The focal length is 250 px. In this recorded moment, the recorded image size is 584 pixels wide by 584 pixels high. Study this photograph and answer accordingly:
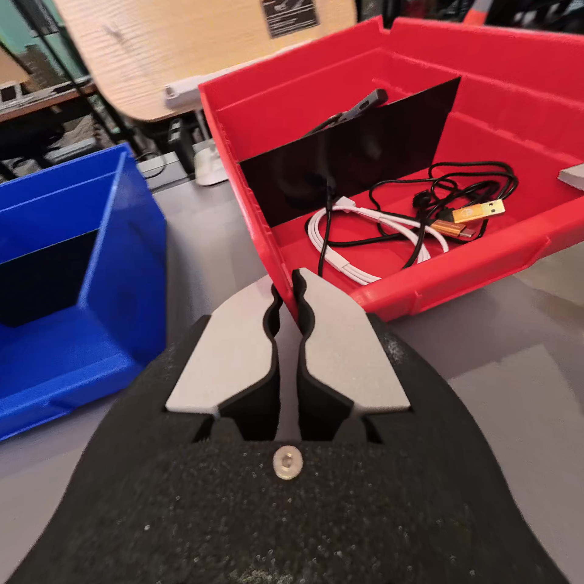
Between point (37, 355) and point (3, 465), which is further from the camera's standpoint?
point (37, 355)

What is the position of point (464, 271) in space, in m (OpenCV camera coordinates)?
(0.087, -0.010, 0.124)

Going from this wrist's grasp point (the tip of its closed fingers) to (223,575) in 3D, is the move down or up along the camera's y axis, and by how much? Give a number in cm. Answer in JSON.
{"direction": "down", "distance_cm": 5.2}

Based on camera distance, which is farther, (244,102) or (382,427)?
(244,102)

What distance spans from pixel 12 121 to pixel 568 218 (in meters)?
2.78

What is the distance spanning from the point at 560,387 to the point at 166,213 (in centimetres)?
47.8

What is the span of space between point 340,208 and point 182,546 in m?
0.23

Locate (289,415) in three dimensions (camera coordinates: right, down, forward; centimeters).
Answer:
(-0.2, 8.9, 17.7)

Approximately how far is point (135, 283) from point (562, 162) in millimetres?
321

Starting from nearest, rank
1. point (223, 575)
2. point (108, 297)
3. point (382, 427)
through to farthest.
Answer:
point (223, 575) → point (382, 427) → point (108, 297)

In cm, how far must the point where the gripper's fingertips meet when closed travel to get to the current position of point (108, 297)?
12.4

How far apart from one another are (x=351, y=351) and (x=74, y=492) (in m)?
0.07

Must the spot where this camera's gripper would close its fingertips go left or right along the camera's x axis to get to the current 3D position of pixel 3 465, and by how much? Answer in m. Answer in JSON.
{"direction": "left", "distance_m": 0.226}

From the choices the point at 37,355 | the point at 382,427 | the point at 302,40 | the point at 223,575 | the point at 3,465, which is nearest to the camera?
the point at 223,575

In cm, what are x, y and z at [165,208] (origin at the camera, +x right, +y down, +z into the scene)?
(-20.7, -13.7, 40.1)

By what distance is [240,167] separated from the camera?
0.637 ft

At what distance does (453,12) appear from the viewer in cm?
372.2

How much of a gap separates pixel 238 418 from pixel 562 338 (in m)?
0.23

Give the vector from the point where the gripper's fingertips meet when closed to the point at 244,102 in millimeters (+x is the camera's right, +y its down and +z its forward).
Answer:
(-51, -202, 130)

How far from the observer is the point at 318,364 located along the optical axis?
0.243ft

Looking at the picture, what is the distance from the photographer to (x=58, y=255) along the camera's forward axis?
24.3 cm

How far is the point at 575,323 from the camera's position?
0.18 m

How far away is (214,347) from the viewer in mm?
80

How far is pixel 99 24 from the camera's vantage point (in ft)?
0.92

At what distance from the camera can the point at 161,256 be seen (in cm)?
30.1

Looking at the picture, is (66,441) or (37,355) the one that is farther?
(37,355)

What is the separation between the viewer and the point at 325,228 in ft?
0.77
